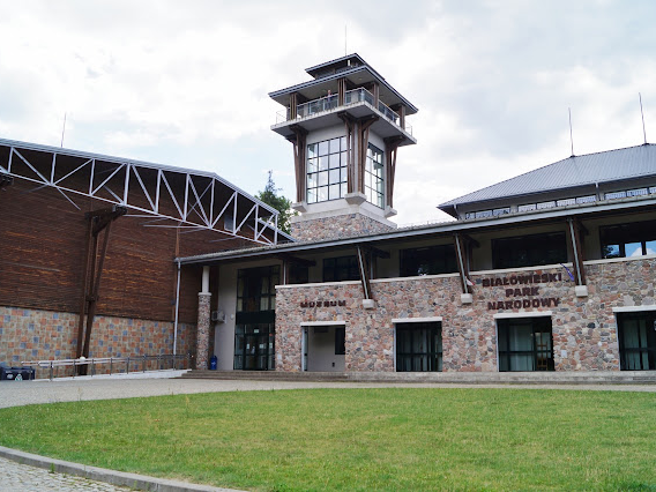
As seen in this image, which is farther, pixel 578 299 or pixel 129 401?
pixel 578 299

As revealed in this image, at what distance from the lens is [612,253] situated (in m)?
21.8

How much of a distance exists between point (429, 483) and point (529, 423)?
4.16 meters

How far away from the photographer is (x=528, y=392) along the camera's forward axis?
1448 centimetres

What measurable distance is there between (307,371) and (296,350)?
1091 millimetres

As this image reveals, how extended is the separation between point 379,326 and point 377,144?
15.1 metres

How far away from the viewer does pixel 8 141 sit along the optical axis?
73.6 ft

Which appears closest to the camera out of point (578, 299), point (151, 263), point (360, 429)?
point (360, 429)

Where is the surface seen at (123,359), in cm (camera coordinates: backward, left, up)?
(-2762, 905, -502)

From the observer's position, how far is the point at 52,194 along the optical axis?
2588cm

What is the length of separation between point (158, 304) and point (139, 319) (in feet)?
4.32

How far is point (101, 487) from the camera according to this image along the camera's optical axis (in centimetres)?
632

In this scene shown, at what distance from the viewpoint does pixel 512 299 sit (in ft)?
71.4

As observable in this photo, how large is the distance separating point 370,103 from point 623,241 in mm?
16940

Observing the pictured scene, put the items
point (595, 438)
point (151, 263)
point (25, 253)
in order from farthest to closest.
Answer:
1. point (151, 263)
2. point (25, 253)
3. point (595, 438)

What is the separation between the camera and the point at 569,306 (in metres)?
20.6

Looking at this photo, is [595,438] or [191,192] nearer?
[595,438]

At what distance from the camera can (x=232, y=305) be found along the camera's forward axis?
3210cm

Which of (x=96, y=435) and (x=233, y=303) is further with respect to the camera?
(x=233, y=303)

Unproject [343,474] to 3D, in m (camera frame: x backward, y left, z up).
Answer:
(-6.42, -0.16, -2.36)

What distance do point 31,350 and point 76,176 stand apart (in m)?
7.47

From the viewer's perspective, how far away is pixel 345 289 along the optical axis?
26.0 metres

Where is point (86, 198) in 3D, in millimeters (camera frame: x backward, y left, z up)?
(-27264, 10526, 2087)
